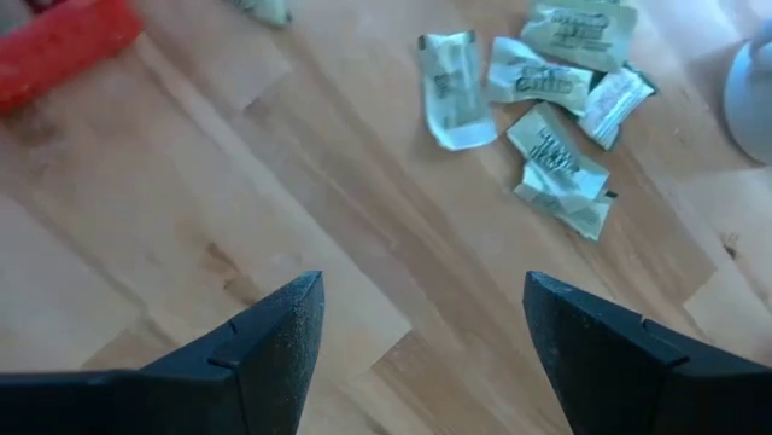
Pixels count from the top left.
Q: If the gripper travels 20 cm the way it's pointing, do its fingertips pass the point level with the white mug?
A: Yes.
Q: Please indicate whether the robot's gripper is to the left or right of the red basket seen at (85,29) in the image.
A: Right.
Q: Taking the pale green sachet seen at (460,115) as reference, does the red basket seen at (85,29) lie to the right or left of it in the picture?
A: Left.
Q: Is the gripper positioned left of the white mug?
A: Yes.
